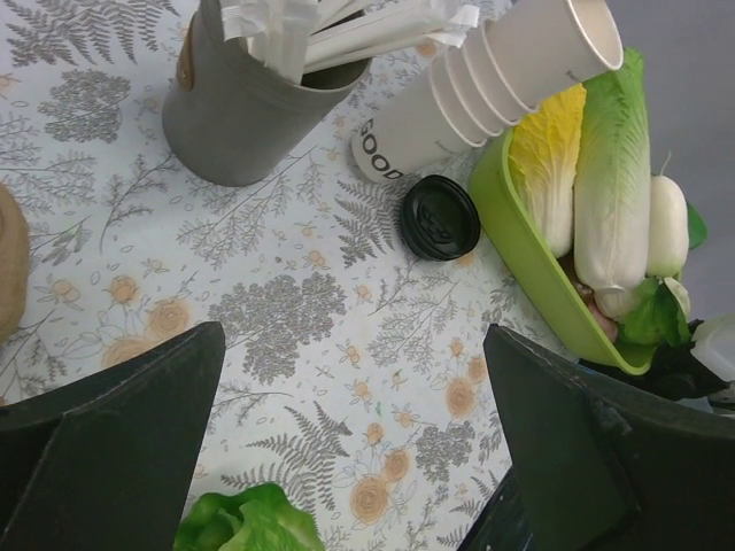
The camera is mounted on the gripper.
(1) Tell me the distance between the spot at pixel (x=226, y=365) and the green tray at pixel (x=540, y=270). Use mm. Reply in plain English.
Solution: Straight-line distance, the spot at pixel (x=226, y=365) to the green tray at pixel (x=540, y=270): 359 millimetres.
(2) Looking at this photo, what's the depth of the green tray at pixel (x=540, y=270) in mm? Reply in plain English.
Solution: The image puts the green tray at pixel (x=540, y=270) at a depth of 515 millimetres.
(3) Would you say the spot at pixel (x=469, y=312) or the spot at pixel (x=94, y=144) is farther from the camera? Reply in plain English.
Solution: Of the spot at pixel (x=469, y=312) and the spot at pixel (x=94, y=144), the one farther from the camera is the spot at pixel (x=469, y=312).
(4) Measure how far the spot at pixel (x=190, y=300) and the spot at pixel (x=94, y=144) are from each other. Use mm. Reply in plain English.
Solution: Taking depth into account, the spot at pixel (x=190, y=300) and the spot at pixel (x=94, y=144) are 138 millimetres apart.
